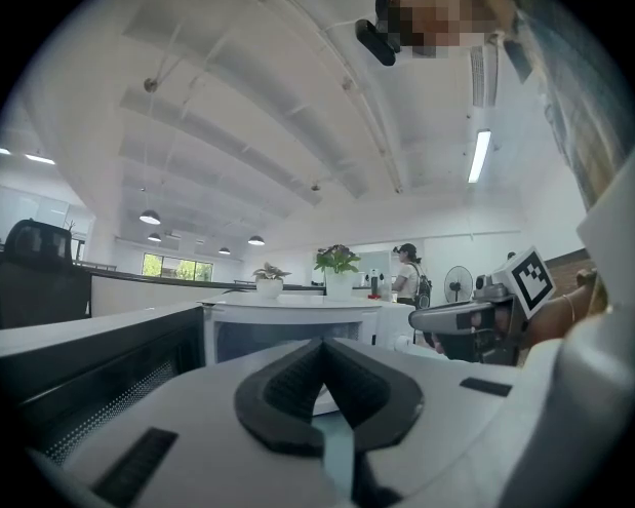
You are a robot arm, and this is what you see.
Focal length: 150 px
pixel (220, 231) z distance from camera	545 centimetres
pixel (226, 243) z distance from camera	561 centimetres
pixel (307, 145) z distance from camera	258 centimetres
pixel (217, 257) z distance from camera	538 centimetres
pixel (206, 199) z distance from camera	413 centimetres
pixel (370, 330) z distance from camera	30 centimetres
